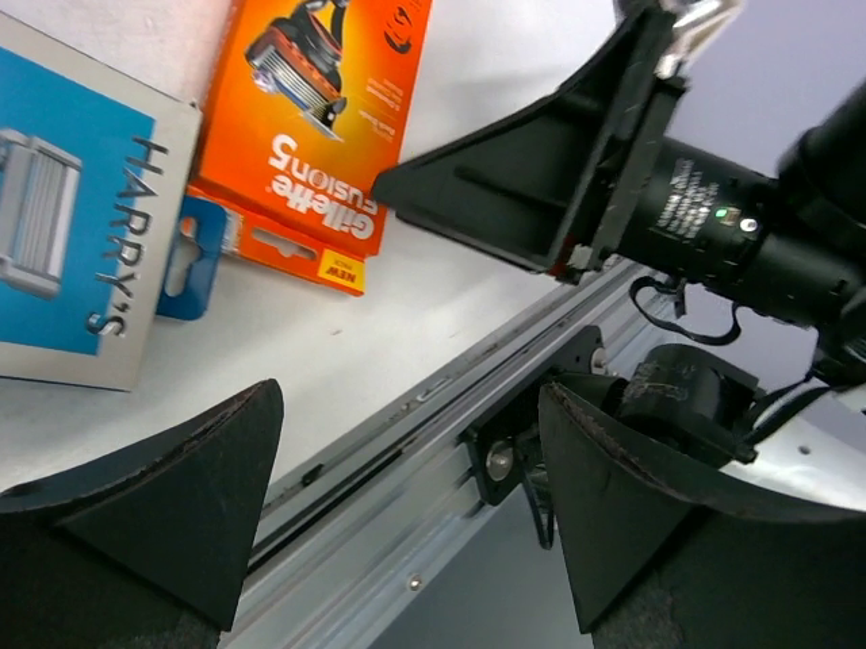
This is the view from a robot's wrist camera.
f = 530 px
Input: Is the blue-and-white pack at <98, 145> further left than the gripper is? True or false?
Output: True.
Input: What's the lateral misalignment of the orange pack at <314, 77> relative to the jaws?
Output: 0.053 metres to the left.
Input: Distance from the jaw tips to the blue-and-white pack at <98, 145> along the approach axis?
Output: 0.084 metres.
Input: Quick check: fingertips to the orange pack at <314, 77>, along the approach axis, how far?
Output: 0.174 metres.
